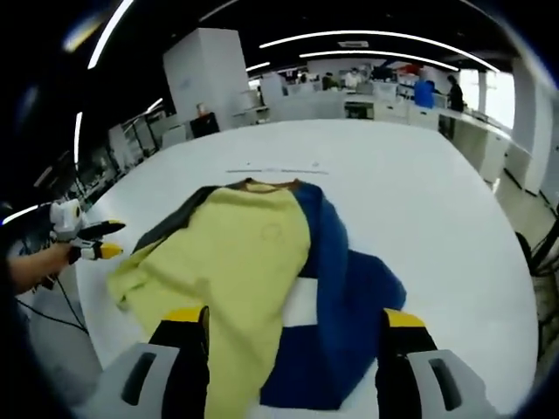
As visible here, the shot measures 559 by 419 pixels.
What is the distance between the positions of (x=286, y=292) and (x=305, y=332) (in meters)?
0.049

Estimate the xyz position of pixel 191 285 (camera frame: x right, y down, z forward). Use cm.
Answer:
(-12.9, 8.0, 21.3)

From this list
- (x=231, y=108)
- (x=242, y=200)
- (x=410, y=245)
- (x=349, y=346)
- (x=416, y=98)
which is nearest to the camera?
(x=349, y=346)

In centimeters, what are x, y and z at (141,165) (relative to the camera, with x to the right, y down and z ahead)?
(-133.8, -53.8, 121.7)

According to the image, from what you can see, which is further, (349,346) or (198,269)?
(198,269)

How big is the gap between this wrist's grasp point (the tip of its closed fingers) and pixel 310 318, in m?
0.060

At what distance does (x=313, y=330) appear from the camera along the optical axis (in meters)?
0.160

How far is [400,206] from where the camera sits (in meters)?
0.270

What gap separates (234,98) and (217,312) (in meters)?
3.234

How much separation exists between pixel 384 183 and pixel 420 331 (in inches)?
12.54

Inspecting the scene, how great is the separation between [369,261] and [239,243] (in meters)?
0.177

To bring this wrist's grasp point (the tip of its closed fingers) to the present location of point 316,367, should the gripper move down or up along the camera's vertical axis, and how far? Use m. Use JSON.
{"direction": "down", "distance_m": 0.073}

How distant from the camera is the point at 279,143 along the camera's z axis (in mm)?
613

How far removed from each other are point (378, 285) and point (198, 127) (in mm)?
2997

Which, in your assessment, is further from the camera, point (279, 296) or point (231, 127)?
point (231, 127)

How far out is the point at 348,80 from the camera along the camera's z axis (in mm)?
4070

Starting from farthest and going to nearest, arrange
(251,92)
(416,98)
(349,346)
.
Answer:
(251,92), (416,98), (349,346)

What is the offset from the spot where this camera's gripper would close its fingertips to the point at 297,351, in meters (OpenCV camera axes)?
(-0.004, 0.063, 0.017)

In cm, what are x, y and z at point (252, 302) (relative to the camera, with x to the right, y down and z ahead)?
(-4.0, 8.6, 19.0)

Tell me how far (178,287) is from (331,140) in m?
0.575

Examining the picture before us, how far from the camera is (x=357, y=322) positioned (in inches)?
6.00

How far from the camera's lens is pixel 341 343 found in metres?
0.138

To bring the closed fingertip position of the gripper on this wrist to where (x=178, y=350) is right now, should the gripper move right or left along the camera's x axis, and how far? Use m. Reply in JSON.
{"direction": "left", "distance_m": 0.059}

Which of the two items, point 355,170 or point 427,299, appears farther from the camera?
point 355,170

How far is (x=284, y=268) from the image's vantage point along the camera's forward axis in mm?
212

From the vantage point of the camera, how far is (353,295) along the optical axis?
6.92 inches

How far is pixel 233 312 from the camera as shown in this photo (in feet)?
0.603
